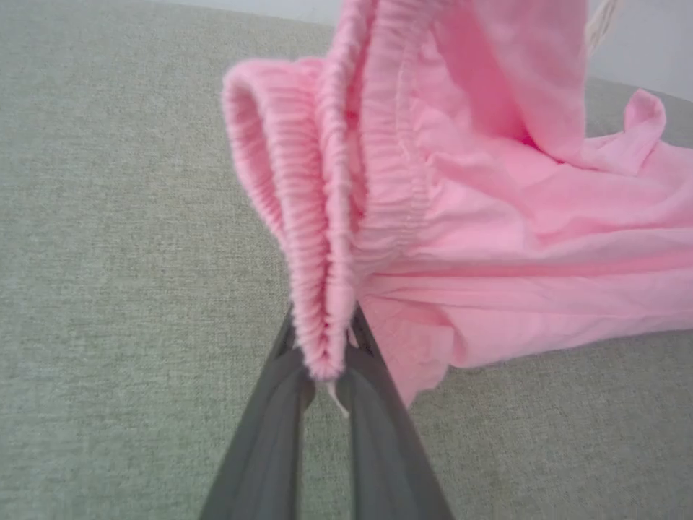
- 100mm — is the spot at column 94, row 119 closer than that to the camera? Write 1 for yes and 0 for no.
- 0
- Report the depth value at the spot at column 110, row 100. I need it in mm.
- 192mm
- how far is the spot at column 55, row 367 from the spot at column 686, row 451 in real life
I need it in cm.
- 28.6cm
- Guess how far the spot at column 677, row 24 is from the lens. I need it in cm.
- 50.8cm
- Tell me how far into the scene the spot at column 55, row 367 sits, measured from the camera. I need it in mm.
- 120mm
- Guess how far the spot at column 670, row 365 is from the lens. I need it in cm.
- 18.9cm
